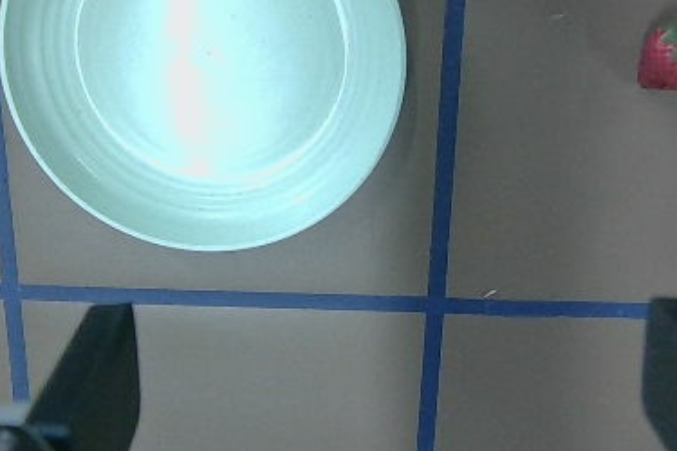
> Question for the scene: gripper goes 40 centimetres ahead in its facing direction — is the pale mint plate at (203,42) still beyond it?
no
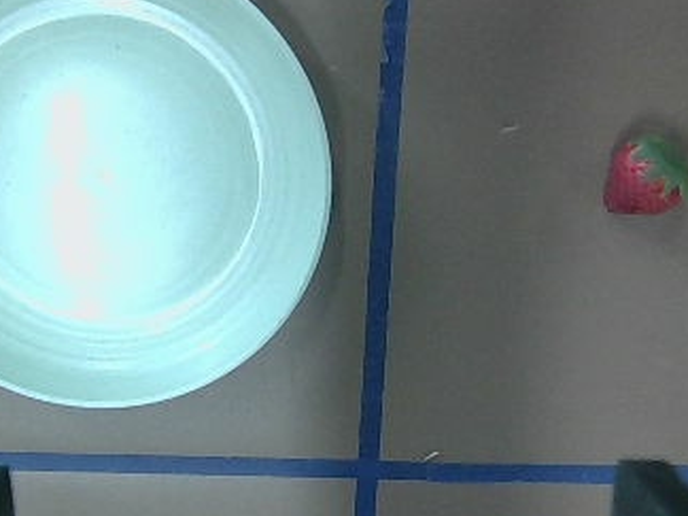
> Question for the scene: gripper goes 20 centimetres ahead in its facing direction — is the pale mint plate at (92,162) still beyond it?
yes
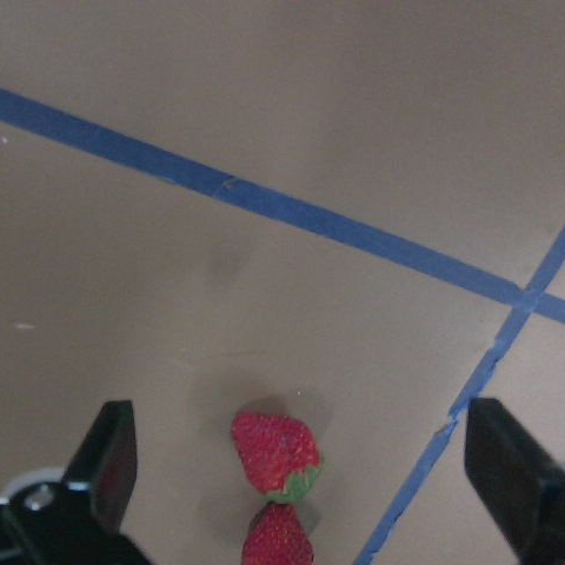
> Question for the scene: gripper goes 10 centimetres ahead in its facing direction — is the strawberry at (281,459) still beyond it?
no
